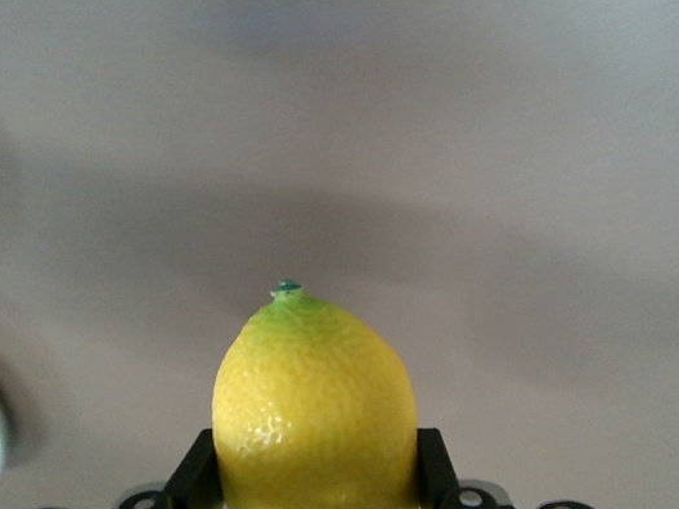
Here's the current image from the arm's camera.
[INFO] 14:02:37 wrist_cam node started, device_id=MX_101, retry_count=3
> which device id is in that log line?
The device id is MX_101.
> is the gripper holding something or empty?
It's holding a lemon between its black fingers.
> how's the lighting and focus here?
The light is dim and soft, the background is blurry, and the fruit is reasonably sharp with a few shiny highlights.
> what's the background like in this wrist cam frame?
It's a plain, pale grey surface with soft shadows across it.
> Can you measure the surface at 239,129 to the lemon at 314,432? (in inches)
Just about 6.5 in.
